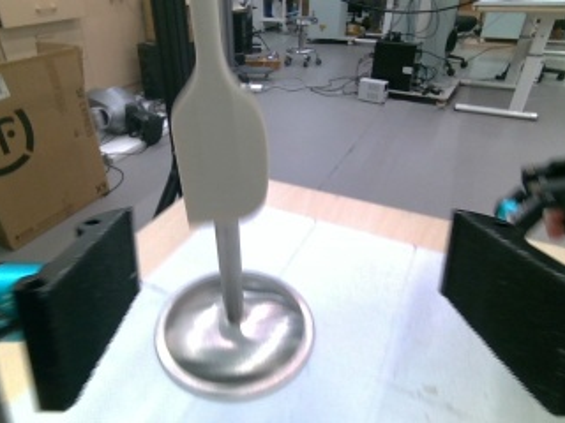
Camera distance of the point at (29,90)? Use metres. Its depth is about 1.289 metres.
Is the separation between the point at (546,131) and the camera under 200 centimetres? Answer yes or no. No.
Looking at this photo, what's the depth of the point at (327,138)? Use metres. 2.424 metres or so.
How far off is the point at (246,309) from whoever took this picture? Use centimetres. The camera is 37.5 centimetres from the point at (246,309).
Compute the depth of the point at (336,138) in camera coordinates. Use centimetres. 242.5 centimetres.
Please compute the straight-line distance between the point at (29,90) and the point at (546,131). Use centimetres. ~289.6 centimetres
